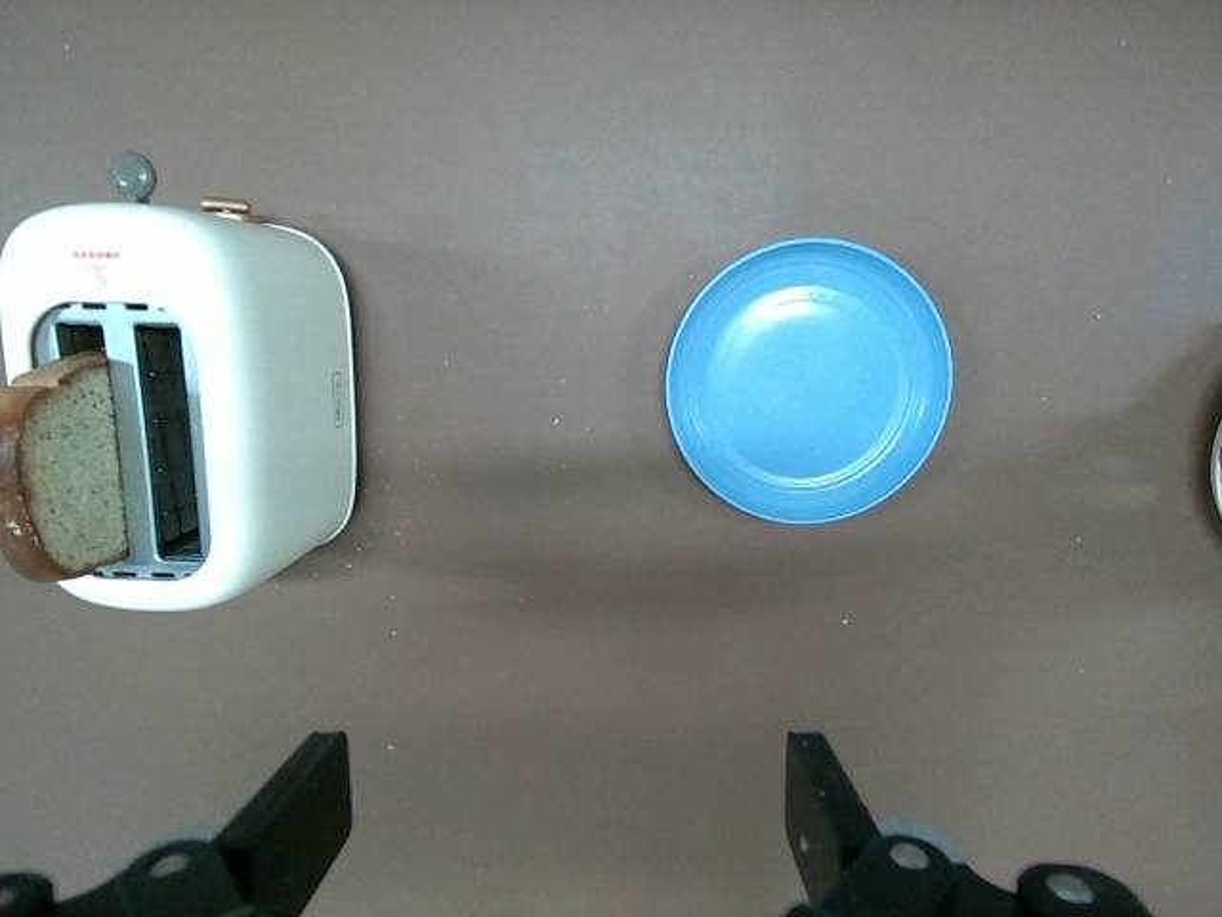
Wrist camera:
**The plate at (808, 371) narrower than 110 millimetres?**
nope

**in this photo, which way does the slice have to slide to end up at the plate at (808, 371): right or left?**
right

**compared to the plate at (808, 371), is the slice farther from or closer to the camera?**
closer

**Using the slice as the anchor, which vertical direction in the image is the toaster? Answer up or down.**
up

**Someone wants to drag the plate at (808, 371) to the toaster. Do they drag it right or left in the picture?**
left

